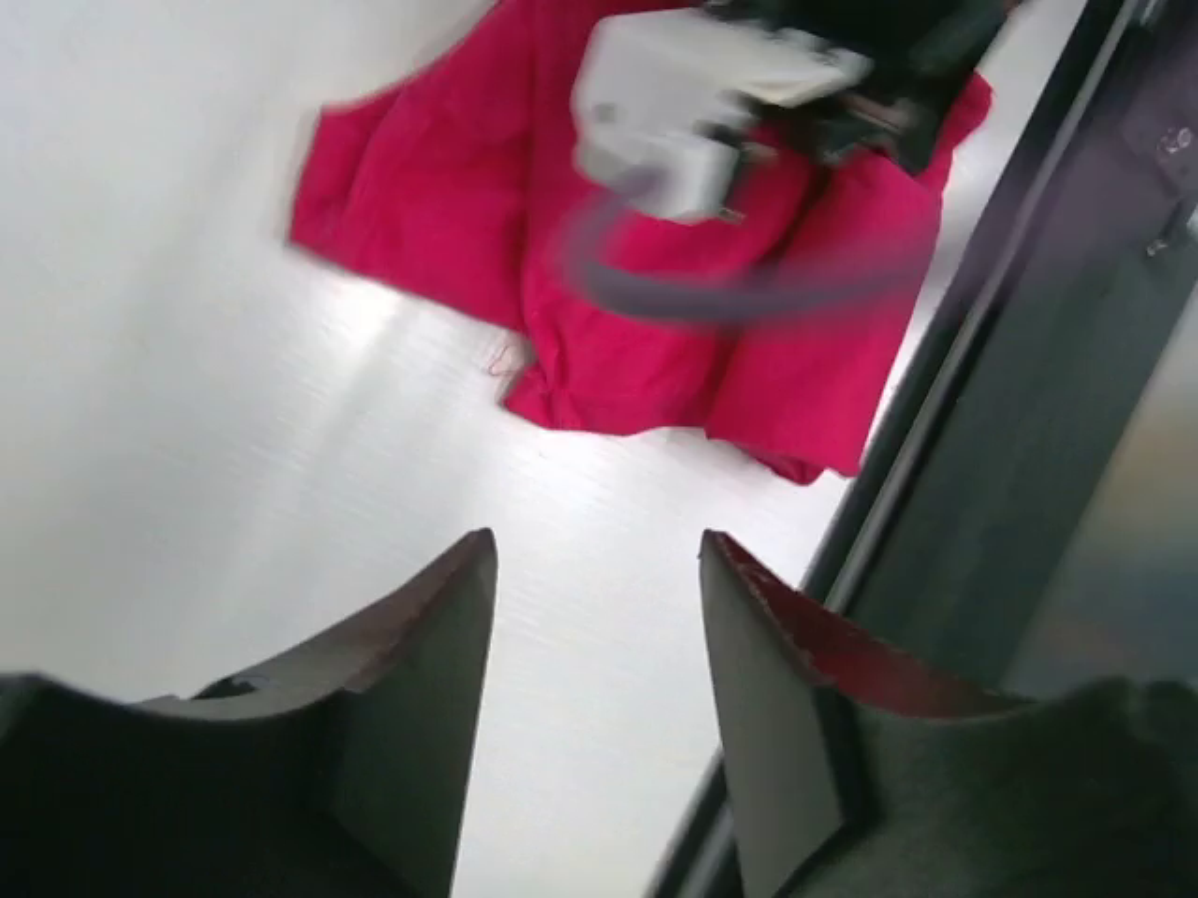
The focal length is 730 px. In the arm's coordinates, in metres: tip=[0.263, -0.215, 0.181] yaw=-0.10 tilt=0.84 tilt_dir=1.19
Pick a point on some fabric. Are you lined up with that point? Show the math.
Fabric: at (442, 186)
Where the gripper would land if lowered vertically: (486, 473)
Gap right in the picture ≈ -0.017 m
Gap up in the picture ≈ 0.115 m
Picture right, in the arm's axes = (cos(yaw), sin(yaw)) = (cos(-0.10), sin(-0.10)) = (0.995, -0.100)
Picture up, in the arm's axes = (-sin(yaw), cos(yaw)) = (0.100, 0.995)
Move = gap right · picture right + gap up · picture up = -0.017 · (0.995, -0.100) + 0.115 · (0.100, 0.995) = (-0.005, 0.116) m
Target = tip + move = (0.263, -0.215) + (-0.005, 0.116) = (0.258, -0.099) m
Distance to move = √((-0.005)² + 0.116²) = 0.116 m
Lined up (within 0.02 m)? 0.116 ≥ 0.02, so no
